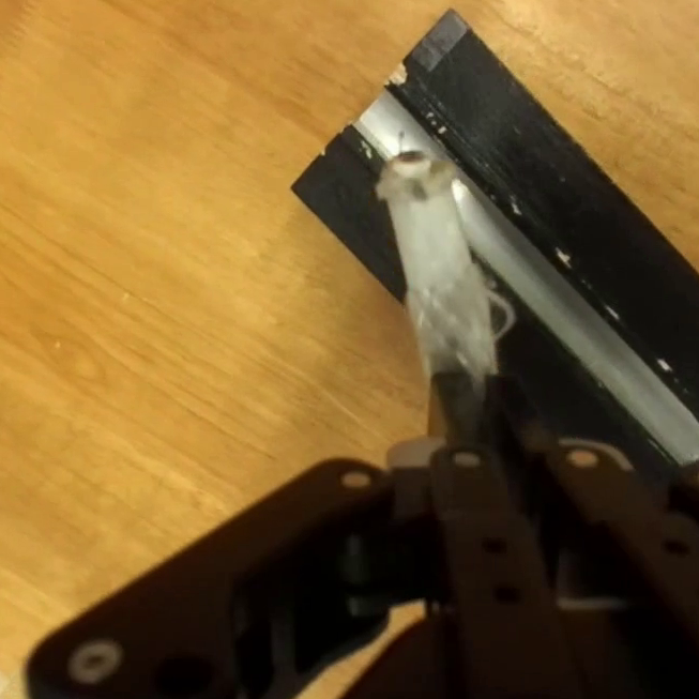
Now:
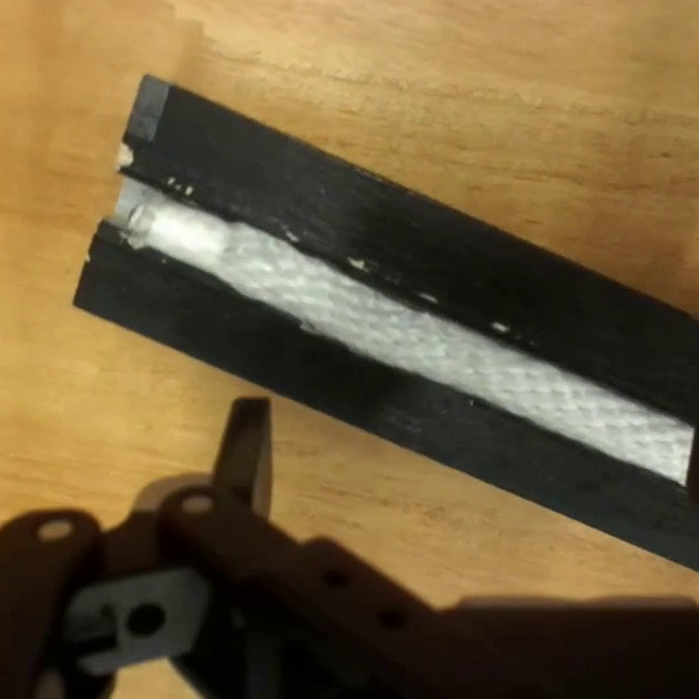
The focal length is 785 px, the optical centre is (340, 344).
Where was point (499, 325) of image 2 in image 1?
[663, 363]
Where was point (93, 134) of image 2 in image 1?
[351, 40]
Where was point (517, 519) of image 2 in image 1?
hidden
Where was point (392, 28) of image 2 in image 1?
[666, 54]
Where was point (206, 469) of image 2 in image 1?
[313, 382]
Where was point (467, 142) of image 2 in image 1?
[686, 185]
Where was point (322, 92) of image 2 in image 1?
[576, 86]
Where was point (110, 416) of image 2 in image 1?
[248, 300]
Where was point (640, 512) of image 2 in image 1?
out of view
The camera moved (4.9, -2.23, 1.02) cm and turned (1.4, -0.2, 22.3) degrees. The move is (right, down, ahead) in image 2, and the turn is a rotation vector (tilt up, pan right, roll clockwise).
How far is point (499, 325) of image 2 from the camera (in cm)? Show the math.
In image 1: (663, 363)
Lens distortion: small
With the camera's turn undone = (663, 363) rotated by (-1.4, 0.2, -22.3) degrees = (653, 257)
Parallax in x = 653 - 499 = 154 px
Pixels from centre = 653 - 340 = 313 px
Depth = (focal length * move right - pixels from centre * move ahead) / parallax = (785 * 4.9 - 313 * 1.02) / 154 = (3846.5 - 319.26) / 154 = 3527.24 / 154 = 22.9 cm
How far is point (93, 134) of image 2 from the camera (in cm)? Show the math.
In image 1: (351, 40)
Lens distortion: small
With the camera's turn undone = (351, 40) rotated by (-1.4, 0.2, -22.3) degrees = (242, 79)
Parallax in x = 242 - 93 = 149 px
Pixels from centre = 242 - 340 = -98 px
Depth = (focal length * move right - pixels from centre * move ahead) / parallax = (785 * 4.9 - (-98) * 1.02) / 149 = (3846.5 - (-99.96)) / 149 = 3946.46 / 149 = 26.5 cm
